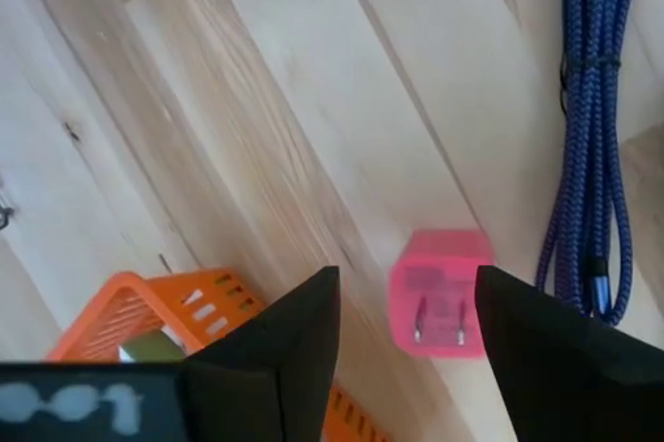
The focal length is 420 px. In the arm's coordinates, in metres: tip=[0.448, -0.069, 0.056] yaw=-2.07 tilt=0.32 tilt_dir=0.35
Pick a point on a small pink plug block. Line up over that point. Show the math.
Small pink plug block: pixel (439, 298)
Spot straight below the gripper: (426, 260)
Gap right in the picture ≈ 0.004 m
Gap up in the picture ≈ -0.013 m
Picture right, in the arm's axes = (cos(yaw), sin(yaw)) = (cos(-2.07), sin(-2.07)) = (-0.479, -0.878)
Picture up, in the arm's axes = (-sin(yaw), cos(yaw)) = (0.878, -0.479)
Move = gap right * picture right + gap up * picture up = 0.004 * (-0.479, -0.878) + (-0.013) * (0.878, -0.479) = (-0.013, 0.003) m
Target = tip + move = (0.448, -0.069) + (-0.013, 0.003) = (0.435, -0.066) m
Distance to move = sqrt((-0.013)^2 + 0.003^2) = 0.013 m
Lined up to begin with (within 0.02 m)? 0.013 < 0.02, so yes
